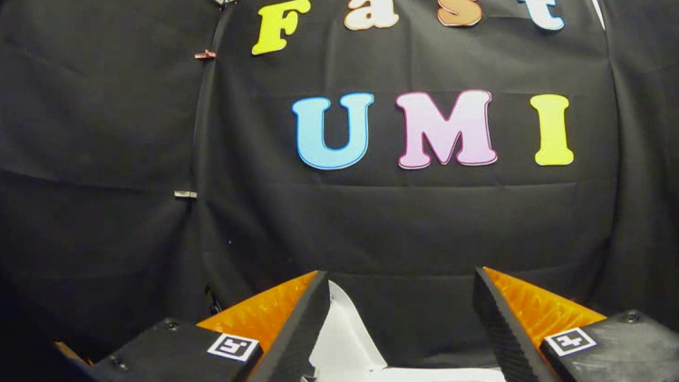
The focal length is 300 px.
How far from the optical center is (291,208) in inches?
43.75

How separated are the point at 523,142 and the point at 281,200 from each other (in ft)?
3.10

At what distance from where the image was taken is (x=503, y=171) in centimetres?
95.0

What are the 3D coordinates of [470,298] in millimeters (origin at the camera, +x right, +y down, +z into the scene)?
(463, 484, 975)

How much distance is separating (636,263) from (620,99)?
0.82m

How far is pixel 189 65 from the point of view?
1.21 meters

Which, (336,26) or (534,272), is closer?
(534,272)

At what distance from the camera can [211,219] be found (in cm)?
121.1

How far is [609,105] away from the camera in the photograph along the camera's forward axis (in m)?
0.83

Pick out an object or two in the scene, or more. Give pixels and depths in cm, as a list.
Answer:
- toilet lid [344,349]: 67.6 cm

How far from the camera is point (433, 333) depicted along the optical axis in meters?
1.01

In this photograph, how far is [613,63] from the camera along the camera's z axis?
81.3 cm

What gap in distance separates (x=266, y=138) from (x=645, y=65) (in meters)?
1.66

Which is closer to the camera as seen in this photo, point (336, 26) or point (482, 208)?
point (482, 208)

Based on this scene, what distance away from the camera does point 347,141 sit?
1.08 metres

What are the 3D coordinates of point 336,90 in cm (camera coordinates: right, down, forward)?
(-2.2, -45.4, 112.1)

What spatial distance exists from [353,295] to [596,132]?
1.24 m
